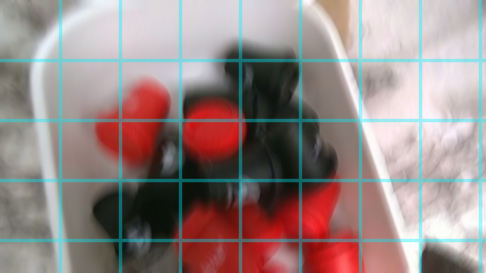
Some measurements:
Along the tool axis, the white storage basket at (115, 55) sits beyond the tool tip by 14.8 cm.
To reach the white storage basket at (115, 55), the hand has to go left.
